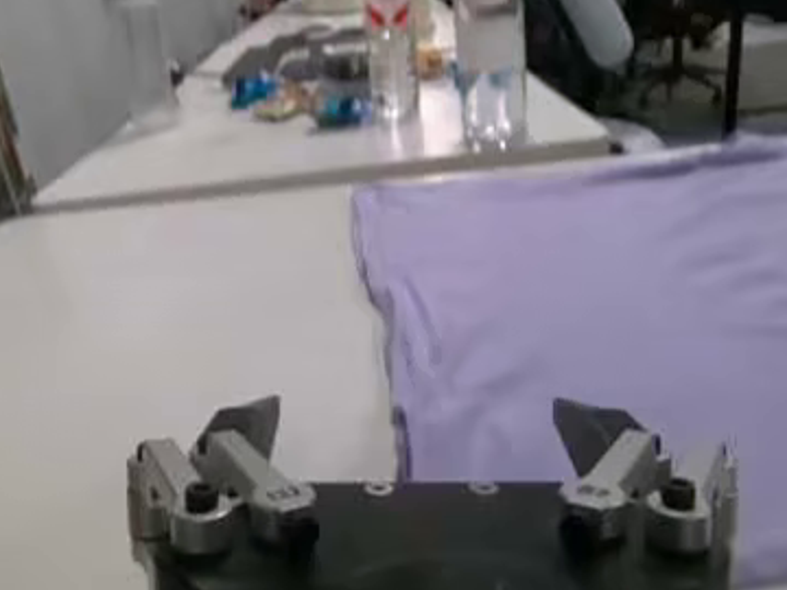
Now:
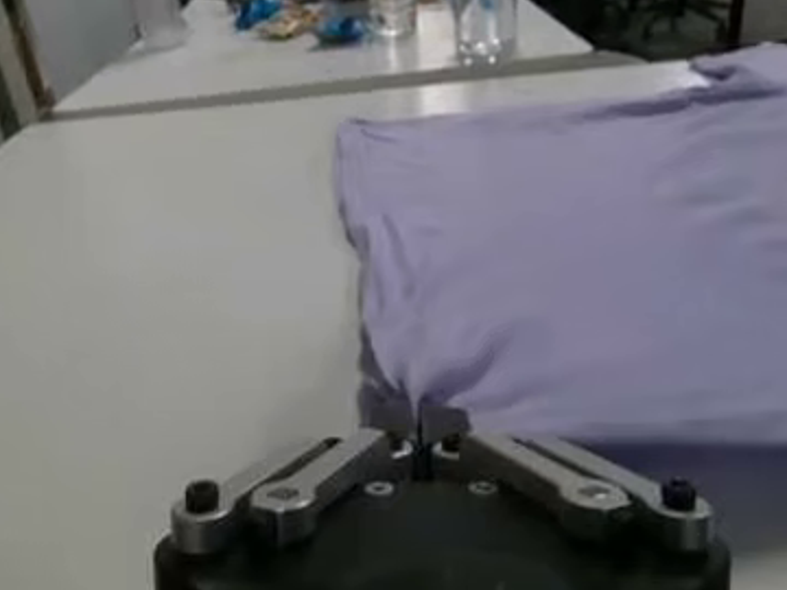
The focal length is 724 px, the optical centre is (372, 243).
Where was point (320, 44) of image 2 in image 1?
[318, 126]
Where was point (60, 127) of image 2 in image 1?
[40, 220]
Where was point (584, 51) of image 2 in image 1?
[597, 135]
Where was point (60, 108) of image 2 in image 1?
[40, 198]
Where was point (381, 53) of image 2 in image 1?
[383, 136]
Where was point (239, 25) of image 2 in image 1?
[234, 105]
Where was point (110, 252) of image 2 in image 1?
[76, 384]
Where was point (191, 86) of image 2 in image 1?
[181, 174]
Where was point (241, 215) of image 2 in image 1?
[229, 336]
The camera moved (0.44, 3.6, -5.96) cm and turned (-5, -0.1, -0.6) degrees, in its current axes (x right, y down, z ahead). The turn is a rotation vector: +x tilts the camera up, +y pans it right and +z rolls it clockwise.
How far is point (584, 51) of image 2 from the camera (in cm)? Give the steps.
In image 1: (597, 135)
Lens distortion: small
Without the rotation = (597, 135) rotated by (5, 0.1, 0.6) degrees = (604, 72)
Disparity in y = 72 - 51 = 21 px
Pixels from centre = 72 - 243 = -171 px
Depth = (focal length * move down - pixels from centre * move ahead) / disparity = (724 * 3.6 - (-171) * (-5.96)) / 21 = (2606.4 - 1019.16) / 21 = 1587.24 / 21 = 75.6 cm
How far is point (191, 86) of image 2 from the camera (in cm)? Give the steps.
In image 1: (181, 174)
Lens distortion: small
Without the rotation = (181, 174) rotated by (5, 0.1, 0.6) degrees = (181, 108)
Disparity in y = 108 - 86 = 22 px
Pixels from centre = 108 - 243 = -135 px
Depth = (focal length * move down - pixels from centre * move ahead) / disparity = (724 * 3.6 - (-135) * (-5.96)) / 22 = (2606.4 - 804.6) / 22 = 1801.8 / 22 = 81.9 cm
